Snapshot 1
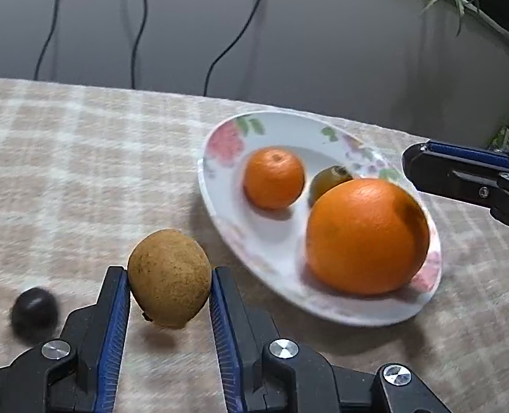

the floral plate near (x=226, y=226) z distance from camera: 185 mm
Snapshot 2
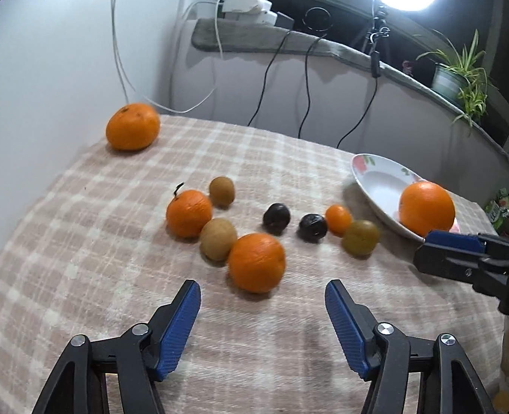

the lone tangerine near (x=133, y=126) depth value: 233 mm
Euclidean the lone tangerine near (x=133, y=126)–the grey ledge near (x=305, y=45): 387 mm
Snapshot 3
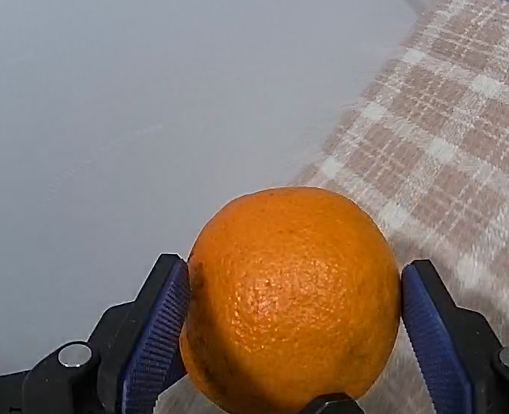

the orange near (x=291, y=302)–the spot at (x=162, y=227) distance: 149 mm
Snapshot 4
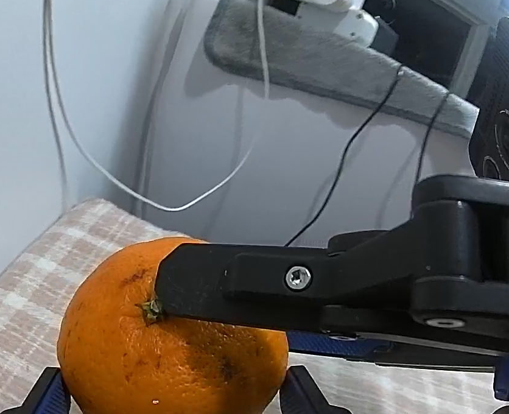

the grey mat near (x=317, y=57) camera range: 377 mm
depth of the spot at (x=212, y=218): 479 mm
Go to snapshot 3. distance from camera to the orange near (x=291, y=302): 105 mm
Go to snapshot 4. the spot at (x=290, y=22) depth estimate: 363 mm
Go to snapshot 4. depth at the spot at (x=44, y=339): 166 mm
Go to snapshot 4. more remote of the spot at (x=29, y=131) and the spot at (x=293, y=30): The spot at (x=293, y=30)
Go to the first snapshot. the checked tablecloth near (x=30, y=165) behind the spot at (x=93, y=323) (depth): 117 mm
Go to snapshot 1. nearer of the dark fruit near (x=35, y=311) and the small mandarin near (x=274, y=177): The dark fruit
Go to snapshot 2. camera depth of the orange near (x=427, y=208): 187 mm
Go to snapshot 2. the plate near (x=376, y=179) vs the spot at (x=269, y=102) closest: The plate near (x=376, y=179)
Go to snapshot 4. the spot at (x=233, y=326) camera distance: 94 mm
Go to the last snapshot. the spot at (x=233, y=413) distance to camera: 89 mm
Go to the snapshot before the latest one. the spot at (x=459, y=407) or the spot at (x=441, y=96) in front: The spot at (x=459, y=407)
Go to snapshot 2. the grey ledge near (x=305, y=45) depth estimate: 396 mm
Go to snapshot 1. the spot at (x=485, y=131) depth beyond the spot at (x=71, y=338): 703 mm
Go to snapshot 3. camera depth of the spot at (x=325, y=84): 243 mm
